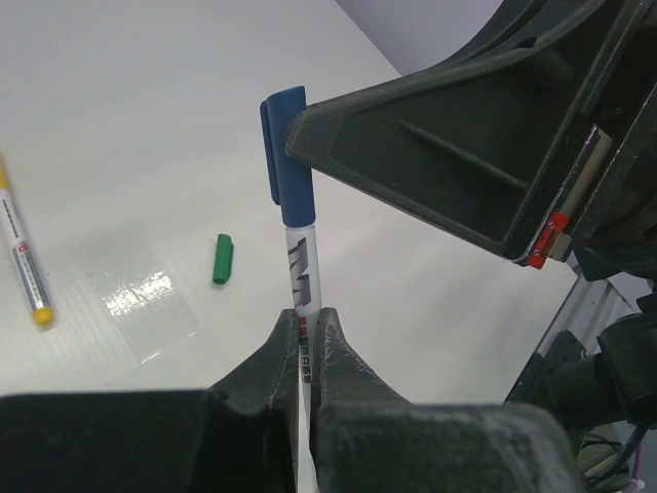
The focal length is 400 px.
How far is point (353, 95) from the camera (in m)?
0.12
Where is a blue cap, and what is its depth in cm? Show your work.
Pixel: (291, 179)
Edge pixels: (281, 92), (293, 226)
Size in the image = √((293 − 281)² + (226 − 92)²) = 135 px
True size ≈ 4.0 cm
Distance from the camera = focal length × true size / size in the image = 400 × 4.0 / 135 = 11.9 cm
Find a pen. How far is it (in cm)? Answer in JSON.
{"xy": [14, 233], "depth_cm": 25.4}
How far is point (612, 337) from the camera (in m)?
0.35
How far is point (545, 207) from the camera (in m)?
0.13
